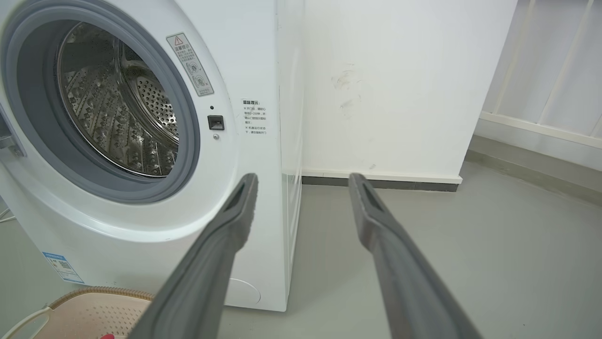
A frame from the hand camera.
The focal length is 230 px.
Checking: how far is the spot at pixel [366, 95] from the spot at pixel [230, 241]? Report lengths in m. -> 0.882 metres or so.
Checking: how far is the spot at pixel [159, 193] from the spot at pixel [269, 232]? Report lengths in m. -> 0.213 metres or so.
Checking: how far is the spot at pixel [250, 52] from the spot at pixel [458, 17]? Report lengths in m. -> 0.800 metres or so.
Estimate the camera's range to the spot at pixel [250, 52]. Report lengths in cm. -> It's 27.6 centimetres away.
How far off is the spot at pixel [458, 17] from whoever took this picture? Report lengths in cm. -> 72.1 centimetres, roughly.
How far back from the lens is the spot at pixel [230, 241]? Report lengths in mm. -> It's about 78 millimetres away.
